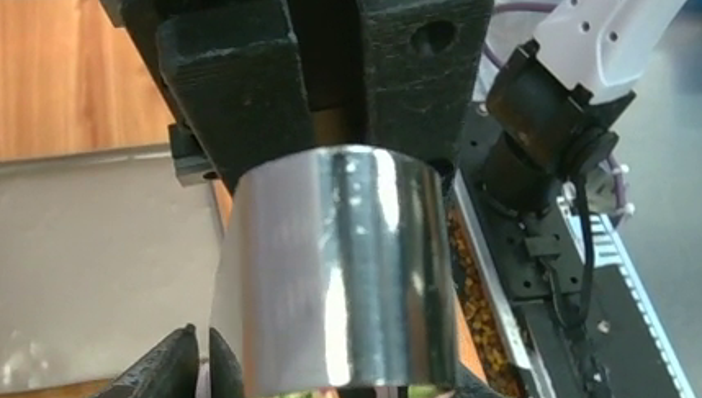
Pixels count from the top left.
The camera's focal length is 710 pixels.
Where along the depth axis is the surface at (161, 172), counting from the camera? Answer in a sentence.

Measured from the camera, the surface at (161, 172) is 0.548 metres away.

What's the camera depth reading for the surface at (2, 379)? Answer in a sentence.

The surface at (2, 379) has a depth from the camera of 0.428 metres.

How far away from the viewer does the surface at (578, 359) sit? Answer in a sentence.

Measured from the camera, the surface at (578, 359) is 0.523 metres away.

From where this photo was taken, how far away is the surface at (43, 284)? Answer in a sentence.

The camera sees the surface at (43, 284) at a depth of 0.472 metres.

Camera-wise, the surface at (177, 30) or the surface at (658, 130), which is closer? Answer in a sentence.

Between the surface at (177, 30) and the surface at (658, 130), the one that comes first in depth is the surface at (177, 30).

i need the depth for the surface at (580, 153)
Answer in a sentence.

In this image, the depth of the surface at (580, 153) is roughly 0.499 metres.

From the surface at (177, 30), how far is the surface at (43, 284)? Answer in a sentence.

The direct distance between the surface at (177, 30) and the surface at (43, 284) works out to 0.411 metres.

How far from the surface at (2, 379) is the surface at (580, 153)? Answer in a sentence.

The Euclidean distance from the surface at (580, 153) to the surface at (2, 379) measures 0.410 metres.

